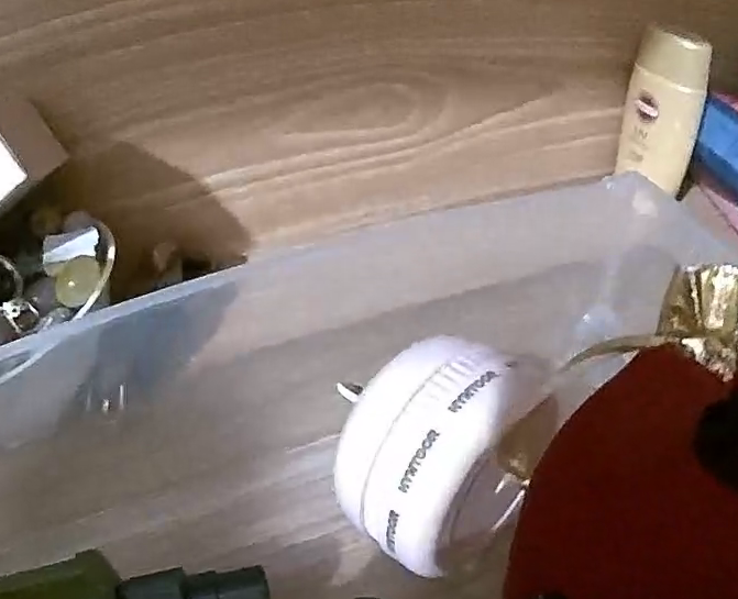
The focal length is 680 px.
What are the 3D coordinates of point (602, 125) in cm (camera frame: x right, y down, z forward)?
(12.2, -9.9, 34.8)

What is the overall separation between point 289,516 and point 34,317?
0.351ft

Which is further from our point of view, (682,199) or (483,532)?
(682,199)

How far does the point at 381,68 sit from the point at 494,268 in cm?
12.7

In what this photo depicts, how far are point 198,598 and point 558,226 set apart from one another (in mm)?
155

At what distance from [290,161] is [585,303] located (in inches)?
5.69

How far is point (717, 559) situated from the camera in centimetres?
11.0

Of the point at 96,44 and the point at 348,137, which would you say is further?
the point at 348,137

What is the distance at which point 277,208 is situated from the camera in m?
0.313

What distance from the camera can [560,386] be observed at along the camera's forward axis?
169mm

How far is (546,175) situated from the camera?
0.355m

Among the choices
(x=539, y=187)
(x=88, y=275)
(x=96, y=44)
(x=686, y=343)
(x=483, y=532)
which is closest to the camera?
(x=686, y=343)

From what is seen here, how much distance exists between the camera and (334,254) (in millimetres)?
188

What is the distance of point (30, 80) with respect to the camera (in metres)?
0.237

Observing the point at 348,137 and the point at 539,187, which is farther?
the point at 539,187

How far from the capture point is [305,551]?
0.192 metres

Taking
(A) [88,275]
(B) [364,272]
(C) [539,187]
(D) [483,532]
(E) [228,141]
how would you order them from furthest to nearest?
(C) [539,187], (E) [228,141], (A) [88,275], (B) [364,272], (D) [483,532]

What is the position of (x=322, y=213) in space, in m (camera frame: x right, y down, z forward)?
(-0.022, -0.041, 0.323)

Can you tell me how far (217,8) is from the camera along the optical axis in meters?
0.251

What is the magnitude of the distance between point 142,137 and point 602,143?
0.774 feet

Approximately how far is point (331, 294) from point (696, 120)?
218 millimetres

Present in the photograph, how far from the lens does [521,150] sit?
34.2 cm

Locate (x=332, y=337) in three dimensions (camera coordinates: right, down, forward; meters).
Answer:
(-0.011, 0.012, 0.207)
